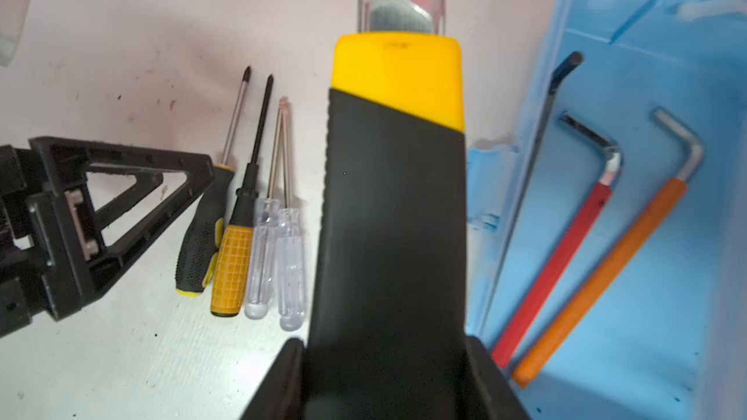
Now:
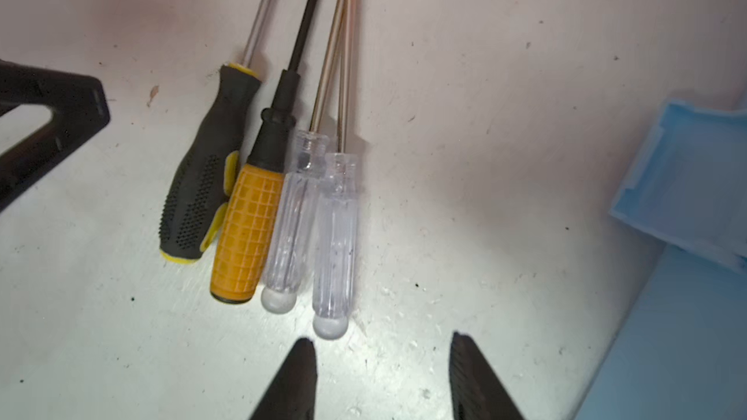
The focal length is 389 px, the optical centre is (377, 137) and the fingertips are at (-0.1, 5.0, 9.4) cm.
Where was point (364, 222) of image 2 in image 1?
[308, 252]
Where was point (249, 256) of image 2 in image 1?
[235, 283]
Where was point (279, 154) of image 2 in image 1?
[249, 215]
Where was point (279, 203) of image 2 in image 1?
[251, 246]
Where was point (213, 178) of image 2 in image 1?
[208, 237]
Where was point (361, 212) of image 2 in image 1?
[305, 245]
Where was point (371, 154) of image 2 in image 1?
[308, 207]
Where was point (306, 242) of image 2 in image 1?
[271, 269]
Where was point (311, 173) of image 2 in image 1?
[270, 224]
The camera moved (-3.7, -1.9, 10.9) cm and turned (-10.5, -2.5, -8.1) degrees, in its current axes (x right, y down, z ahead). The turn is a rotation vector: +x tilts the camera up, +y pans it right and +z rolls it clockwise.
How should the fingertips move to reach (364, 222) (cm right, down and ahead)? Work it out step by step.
In image 1: (308, 252)
Lens distortion: small, but non-square pixels can throw off triangulation
Depth: about 17.6 cm
Right of the camera: about -0.6 cm
Down from the camera: about 3.6 cm
Offset = (right, down, depth) - fingertips = (-0.6, 3.6, 17.6) - (-0.1, 5.0, 9.4) = (-0.5, -1.4, 8.2) cm
Would closing now pinch that exact spot? no
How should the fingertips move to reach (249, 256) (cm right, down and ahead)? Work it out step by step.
In image 1: (235, 283)
Lens distortion: small, but non-square pixels can throw off triangulation
Depth: about 16.4 cm
Right of the camera: about -5.3 cm
Down from the camera: about 4.7 cm
Offset = (right, down, depth) - fingertips = (-5.3, 4.7, 16.4) - (-0.1, 5.0, 9.4) = (-5.2, -0.3, 7.0) cm
Would closing now pinch that exact spot? no
